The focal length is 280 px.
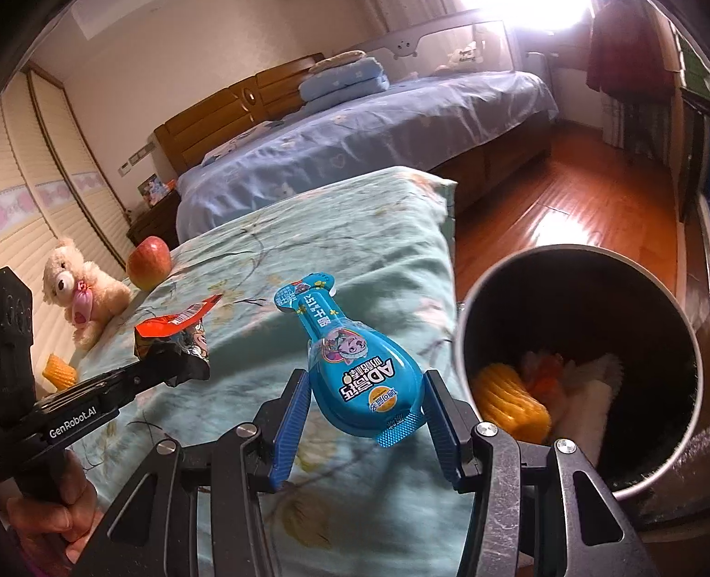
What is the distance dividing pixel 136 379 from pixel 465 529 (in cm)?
19.3

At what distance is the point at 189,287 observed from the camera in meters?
0.34

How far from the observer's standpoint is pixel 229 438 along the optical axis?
6.9 cm

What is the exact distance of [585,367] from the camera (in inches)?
7.93

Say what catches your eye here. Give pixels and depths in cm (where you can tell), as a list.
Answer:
- apple (148, 263): 36.9 cm
- blue blister-style package (358, 374): 10.9 cm
- dark cylindrical trash bin (467, 336): 17.1 cm
- polished wood floor (563, 180): 103.5 cm
- cream teddy bear (79, 288)

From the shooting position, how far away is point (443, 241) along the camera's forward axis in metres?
0.27

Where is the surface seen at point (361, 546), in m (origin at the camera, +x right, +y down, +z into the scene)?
(0.002, 0.109, 0.083)

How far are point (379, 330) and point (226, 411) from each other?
4.71 inches

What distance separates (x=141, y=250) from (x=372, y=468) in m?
0.46

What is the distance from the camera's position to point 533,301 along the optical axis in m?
0.21

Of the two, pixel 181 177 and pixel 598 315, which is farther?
pixel 181 177

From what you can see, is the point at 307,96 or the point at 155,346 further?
the point at 307,96

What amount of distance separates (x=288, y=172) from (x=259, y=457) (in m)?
0.59

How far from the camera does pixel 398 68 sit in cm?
173.0

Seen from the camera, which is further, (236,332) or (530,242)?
(530,242)

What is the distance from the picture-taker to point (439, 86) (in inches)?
29.75

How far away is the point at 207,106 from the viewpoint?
6.013 feet

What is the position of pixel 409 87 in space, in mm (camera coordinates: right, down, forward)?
(287, -1107, 1248)
